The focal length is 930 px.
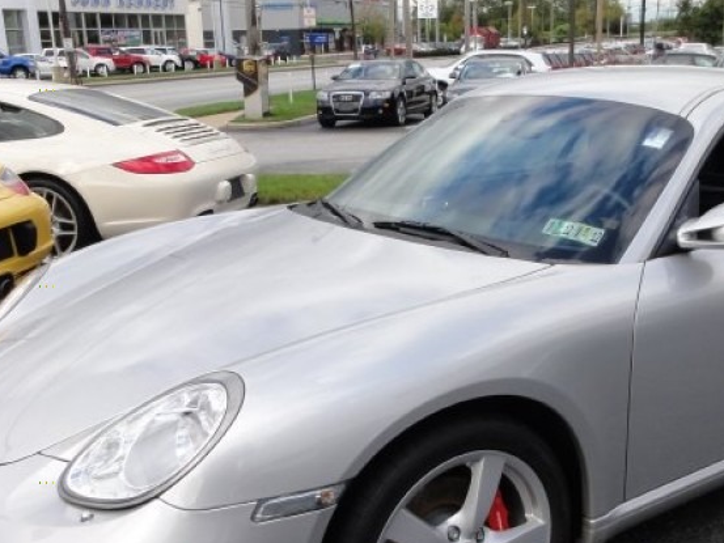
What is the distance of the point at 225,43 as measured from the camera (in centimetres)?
6966

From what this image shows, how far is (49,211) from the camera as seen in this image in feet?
18.2

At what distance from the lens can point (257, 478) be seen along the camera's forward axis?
6.05ft

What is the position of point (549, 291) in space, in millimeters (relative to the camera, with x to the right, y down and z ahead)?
(470, 49, 2310)

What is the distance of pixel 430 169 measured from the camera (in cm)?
311

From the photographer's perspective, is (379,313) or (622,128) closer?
(379,313)

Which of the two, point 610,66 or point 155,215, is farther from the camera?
point 155,215

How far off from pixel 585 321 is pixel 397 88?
17116mm

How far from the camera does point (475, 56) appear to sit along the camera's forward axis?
18.7m

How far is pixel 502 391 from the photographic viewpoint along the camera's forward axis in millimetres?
2113

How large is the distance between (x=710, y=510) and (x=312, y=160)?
1108cm

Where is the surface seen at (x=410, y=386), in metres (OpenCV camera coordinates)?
(0.10, 0.25, 1.98)

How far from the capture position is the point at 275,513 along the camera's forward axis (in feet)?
6.08

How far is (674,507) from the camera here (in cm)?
259

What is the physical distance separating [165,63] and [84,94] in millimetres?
53678

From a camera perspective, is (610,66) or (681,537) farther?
(610,66)

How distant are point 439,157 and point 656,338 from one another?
42.3 inches

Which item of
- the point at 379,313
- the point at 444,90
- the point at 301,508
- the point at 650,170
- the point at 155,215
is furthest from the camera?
the point at 444,90

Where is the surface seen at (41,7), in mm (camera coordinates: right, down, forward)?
(-21520, -17788, 66731)

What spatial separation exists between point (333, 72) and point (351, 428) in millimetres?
48995

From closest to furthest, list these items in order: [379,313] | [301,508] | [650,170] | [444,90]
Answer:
[301,508] < [379,313] < [650,170] < [444,90]

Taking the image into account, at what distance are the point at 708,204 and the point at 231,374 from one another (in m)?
1.60

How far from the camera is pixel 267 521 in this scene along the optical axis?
72.8 inches
